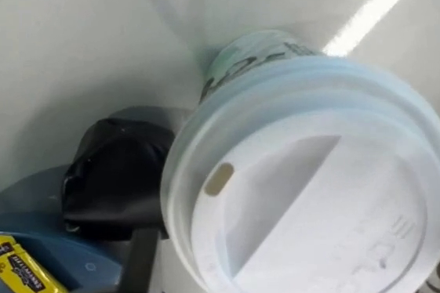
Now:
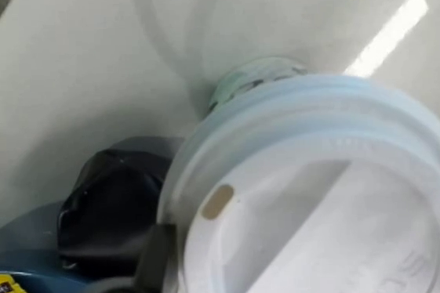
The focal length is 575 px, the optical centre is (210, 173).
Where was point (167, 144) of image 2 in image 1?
[167, 114]
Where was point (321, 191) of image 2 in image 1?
[318, 169]
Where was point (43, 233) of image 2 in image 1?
[47, 197]
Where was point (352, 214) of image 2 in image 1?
[345, 190]
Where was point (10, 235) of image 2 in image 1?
[11, 197]
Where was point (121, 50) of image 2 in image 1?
[123, 22]
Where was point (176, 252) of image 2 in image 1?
moved
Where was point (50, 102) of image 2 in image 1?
[53, 70]
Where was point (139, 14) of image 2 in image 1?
out of view
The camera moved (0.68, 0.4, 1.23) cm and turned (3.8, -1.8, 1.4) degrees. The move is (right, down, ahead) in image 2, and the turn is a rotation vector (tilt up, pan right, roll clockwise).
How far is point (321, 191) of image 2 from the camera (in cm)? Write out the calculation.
Match in image 1: (318, 169)
Lens distortion: small
Without the rotation = (318, 169) rotated by (-3.8, 1.8, -1.4) degrees = (337, 204)
Disparity in x = 337 − 321 = 16 px
Pixels from centre = 337 − 210 = 127 px
Depth = (focal length × move right − pixels from centre × move ahead) / disparity = (575 × 0.68 − 127 × 1.23) / 16 = (391 − 156.21) / 16 = 234.79 / 16 = 14.7 cm
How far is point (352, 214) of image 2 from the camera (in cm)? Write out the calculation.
Match in image 1: (345, 190)
Lens distortion: small
Without the rotation = (345, 190) rotated by (-3.8, 1.8, -1.4) degrees = (366, 225)
Disparity in x = 366 − 352 = 14 px
Pixels from centre = 366 − 210 = 156 px
Depth = (focal length × move right − pixels from centre × move ahead) / disparity = (575 × 0.68 − 156 × 1.23) / 14 = (391 − 191.88) / 14 = 199.12 / 14 = 14.2 cm
